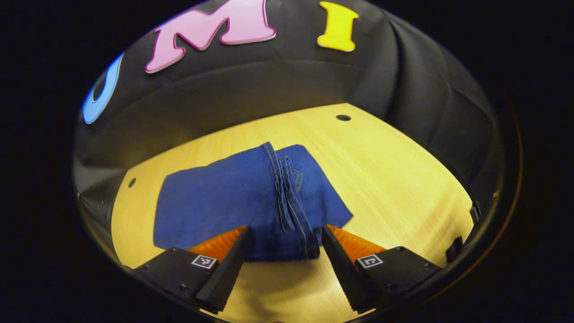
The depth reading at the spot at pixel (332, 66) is 35.8 cm.
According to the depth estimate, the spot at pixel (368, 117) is 45.0 cm from the camera.
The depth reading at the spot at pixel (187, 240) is 16.6 cm.
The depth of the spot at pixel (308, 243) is 16.8 cm.
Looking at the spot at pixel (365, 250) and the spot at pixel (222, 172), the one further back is the spot at pixel (222, 172).
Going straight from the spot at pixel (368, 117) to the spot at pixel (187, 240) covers 65.2 cm.
